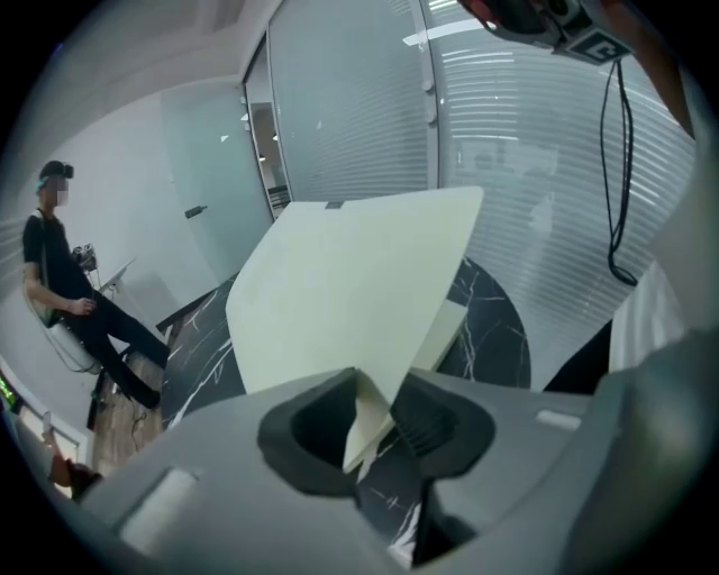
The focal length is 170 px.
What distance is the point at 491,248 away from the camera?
438 mm

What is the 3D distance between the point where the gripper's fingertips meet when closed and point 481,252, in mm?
523

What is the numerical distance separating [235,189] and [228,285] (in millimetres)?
1651

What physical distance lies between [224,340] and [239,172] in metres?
1.977

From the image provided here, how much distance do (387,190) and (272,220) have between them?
1791 millimetres

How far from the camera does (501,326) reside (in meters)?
0.239

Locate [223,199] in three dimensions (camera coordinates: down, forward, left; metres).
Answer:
(-0.882, 1.318, 1.464)

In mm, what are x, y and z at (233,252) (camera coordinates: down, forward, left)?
(-368, 1572, 1467)

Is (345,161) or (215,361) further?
(345,161)

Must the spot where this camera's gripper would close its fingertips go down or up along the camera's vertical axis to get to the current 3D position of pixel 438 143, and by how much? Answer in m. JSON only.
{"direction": "up", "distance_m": 0.453}

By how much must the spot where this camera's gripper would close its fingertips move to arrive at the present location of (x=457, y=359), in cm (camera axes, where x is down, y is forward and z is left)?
(5.1, 10.0, -12.0)

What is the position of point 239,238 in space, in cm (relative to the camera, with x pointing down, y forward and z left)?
(-51.9, 159.0, 139.9)

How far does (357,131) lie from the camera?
1.705 ft

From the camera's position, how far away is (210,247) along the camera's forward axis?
4.520 ft

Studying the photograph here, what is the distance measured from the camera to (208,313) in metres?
0.354

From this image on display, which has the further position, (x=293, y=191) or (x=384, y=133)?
(x=293, y=191)

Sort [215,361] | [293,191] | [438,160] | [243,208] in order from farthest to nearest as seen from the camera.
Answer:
[243,208], [293,191], [438,160], [215,361]

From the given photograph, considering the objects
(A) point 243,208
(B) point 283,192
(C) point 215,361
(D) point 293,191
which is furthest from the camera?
(B) point 283,192

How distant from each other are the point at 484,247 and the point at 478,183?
189 mm

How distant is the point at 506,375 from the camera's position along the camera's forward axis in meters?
0.174

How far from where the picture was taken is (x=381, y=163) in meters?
0.536

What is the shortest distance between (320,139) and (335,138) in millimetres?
119

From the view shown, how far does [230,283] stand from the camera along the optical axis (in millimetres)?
466

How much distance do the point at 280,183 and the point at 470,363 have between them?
265.0 cm

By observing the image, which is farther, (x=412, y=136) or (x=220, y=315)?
(x=412, y=136)

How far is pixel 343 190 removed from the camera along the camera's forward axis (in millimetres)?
744

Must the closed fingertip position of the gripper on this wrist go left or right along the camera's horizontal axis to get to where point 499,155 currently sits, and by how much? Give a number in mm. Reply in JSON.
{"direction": "right", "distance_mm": 327}
